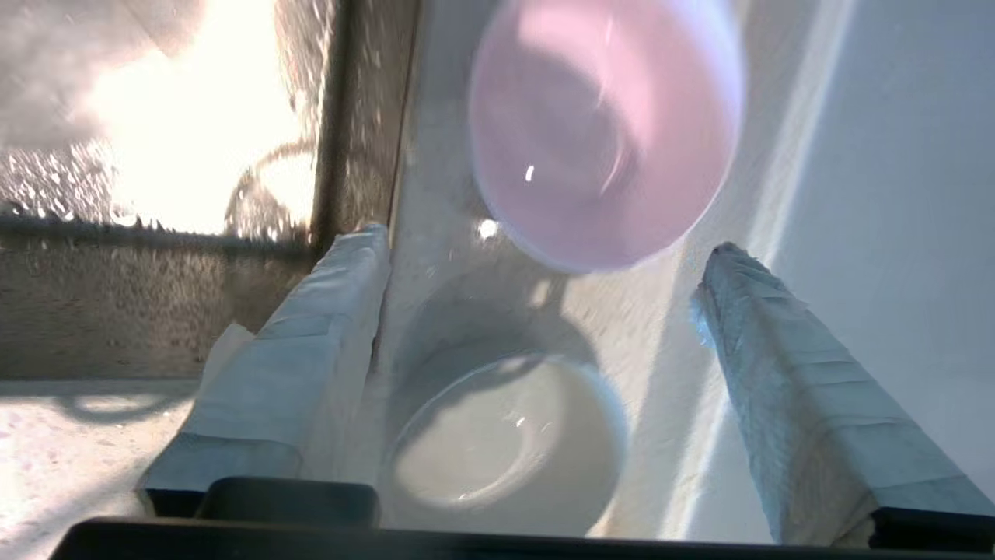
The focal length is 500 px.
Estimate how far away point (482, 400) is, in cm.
26.1
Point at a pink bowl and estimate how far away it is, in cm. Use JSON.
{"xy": [602, 132], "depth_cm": 25.2}
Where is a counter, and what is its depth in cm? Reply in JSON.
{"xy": [93, 467], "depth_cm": 20.6}
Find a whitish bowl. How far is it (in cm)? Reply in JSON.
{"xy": [504, 435], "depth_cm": 26.8}
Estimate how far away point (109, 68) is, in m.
0.336
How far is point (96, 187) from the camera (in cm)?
34.1
